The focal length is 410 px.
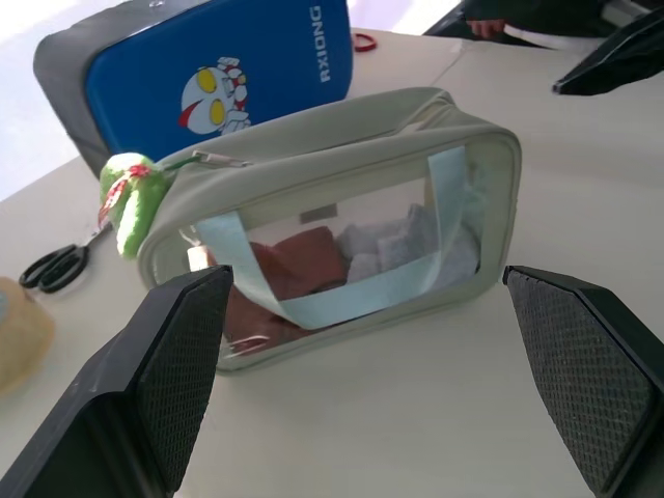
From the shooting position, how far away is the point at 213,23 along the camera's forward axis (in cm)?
39.6

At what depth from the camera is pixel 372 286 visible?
0.964 ft

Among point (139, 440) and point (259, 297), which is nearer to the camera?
point (139, 440)

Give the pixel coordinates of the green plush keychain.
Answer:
(133,200)

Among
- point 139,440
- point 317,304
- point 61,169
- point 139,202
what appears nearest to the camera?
point 139,440

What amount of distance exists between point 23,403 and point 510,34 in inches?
33.32

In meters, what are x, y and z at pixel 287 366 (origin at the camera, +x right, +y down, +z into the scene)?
(-0.034, 0.089, 0.312)

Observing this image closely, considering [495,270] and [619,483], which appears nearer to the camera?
[619,483]

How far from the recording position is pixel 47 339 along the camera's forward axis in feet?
1.173

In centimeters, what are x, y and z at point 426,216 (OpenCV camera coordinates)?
(6.3, -2.3, 27.7)

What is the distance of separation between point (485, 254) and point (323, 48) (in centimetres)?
35.5

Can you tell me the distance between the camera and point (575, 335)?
0.243ft

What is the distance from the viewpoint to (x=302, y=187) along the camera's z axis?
0.783ft

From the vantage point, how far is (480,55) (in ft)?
2.223

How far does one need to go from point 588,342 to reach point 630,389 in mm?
11

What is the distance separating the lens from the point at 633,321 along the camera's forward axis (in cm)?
6.8

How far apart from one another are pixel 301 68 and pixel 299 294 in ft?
1.062

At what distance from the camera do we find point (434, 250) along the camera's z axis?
0.284m
